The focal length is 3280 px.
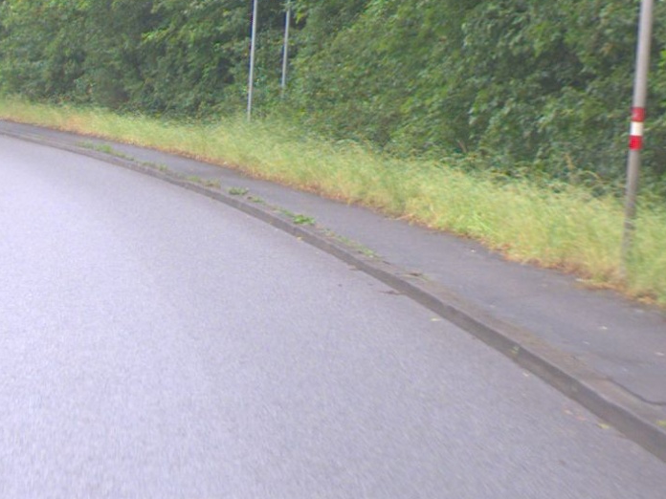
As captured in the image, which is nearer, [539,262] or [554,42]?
[539,262]

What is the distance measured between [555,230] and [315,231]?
4.52 m

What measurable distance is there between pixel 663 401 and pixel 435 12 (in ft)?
90.5

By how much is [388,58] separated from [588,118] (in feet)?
50.1

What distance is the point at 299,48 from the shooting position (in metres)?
61.4

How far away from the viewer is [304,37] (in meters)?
61.3

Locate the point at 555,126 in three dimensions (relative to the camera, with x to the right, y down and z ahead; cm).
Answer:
(247, -135, 3648)

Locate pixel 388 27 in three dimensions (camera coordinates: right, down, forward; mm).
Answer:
(763, -3067, 45587)

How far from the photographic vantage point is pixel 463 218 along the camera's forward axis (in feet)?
99.4

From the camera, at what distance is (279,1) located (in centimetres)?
6234

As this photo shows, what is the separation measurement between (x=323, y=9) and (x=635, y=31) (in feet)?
81.4

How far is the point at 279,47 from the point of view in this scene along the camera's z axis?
6111 centimetres

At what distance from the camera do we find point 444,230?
28.8 metres

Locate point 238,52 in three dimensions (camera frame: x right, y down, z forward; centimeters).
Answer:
(-184, -383, 6391)

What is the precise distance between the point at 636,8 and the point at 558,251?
6.06 m

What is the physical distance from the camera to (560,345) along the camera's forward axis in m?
17.1

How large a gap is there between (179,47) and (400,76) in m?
20.4

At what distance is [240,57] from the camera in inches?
2519

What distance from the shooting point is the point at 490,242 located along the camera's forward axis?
89.9 feet
